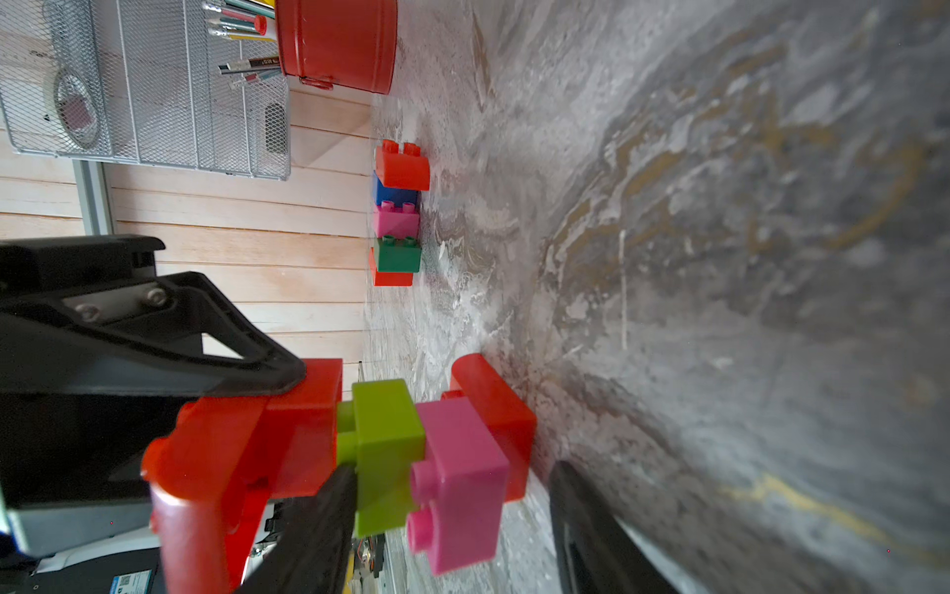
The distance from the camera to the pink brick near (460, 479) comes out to 9cm.
